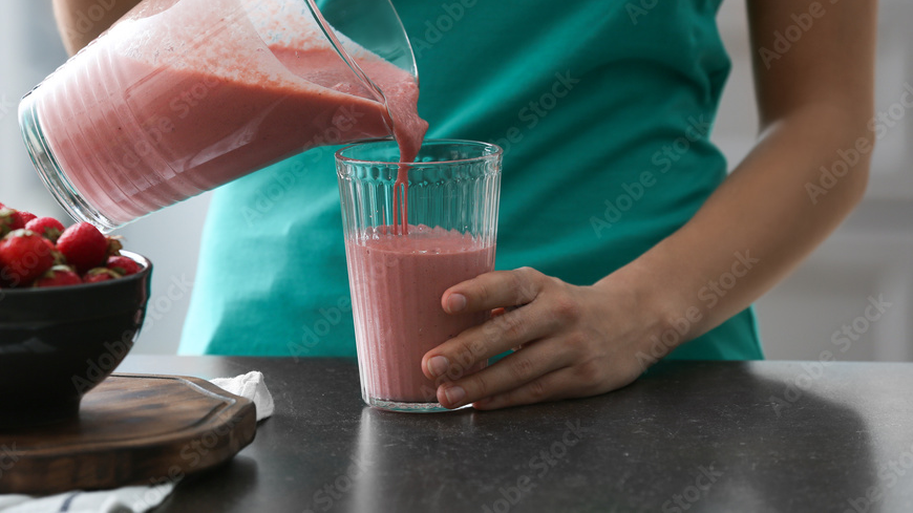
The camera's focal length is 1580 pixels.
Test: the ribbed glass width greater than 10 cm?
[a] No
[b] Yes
a
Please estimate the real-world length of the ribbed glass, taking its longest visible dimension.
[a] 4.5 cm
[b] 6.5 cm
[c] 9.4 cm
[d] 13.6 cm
d
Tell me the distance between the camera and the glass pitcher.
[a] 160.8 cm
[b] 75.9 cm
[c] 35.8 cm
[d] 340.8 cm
b
